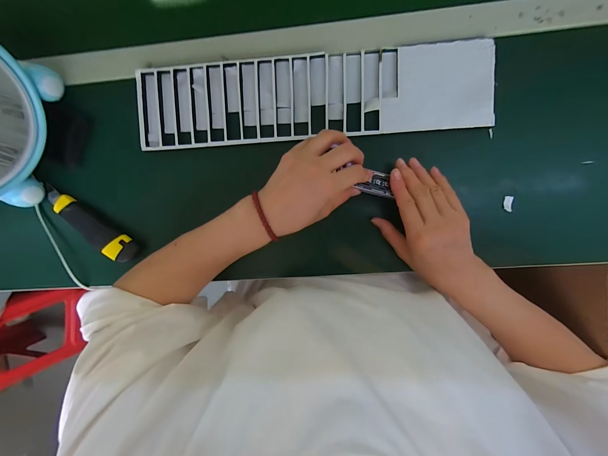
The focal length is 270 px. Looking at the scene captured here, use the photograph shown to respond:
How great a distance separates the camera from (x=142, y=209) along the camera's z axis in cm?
40.3

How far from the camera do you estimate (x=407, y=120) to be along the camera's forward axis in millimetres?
355

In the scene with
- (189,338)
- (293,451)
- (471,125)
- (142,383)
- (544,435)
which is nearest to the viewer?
(293,451)

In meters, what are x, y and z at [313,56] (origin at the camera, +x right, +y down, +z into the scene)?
(0.012, -0.226, 0.355)

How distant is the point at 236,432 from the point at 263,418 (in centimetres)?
2.1

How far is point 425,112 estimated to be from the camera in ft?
1.16

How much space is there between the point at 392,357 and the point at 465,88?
0.34m

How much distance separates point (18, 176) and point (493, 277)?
0.63 metres

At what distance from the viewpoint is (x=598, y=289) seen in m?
0.56

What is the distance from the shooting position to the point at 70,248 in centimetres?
41.9

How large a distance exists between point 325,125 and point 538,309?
356 mm

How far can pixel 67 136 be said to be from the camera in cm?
39.4

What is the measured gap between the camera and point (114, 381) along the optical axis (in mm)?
239

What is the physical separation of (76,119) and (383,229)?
46.4cm

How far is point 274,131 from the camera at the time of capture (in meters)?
0.37

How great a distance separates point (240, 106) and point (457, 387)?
394mm

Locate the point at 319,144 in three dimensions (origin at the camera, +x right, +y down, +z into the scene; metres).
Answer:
(0.017, -0.092, 0.299)

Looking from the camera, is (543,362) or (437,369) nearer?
(437,369)

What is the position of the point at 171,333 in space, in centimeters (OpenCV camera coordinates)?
(-14.1, 11.2, 28.6)

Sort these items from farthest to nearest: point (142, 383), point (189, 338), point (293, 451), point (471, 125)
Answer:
point (471, 125)
point (189, 338)
point (142, 383)
point (293, 451)

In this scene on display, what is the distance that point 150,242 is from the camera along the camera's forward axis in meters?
0.41

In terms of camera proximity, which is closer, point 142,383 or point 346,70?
point 142,383

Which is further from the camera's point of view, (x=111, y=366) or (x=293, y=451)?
(x=111, y=366)
